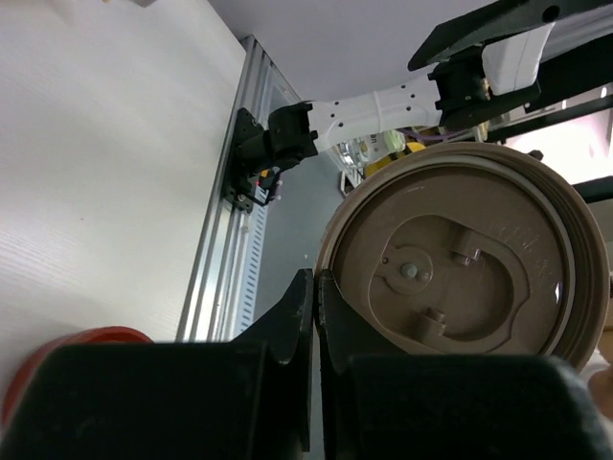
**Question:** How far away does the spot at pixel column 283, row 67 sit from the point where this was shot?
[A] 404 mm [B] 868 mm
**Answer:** B

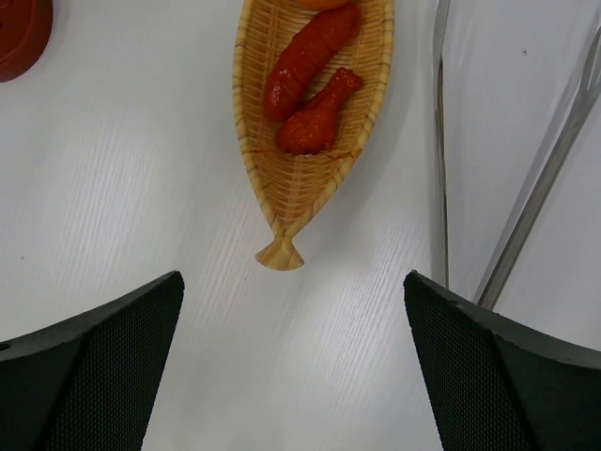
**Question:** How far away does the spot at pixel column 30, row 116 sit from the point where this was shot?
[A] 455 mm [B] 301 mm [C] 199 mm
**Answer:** B

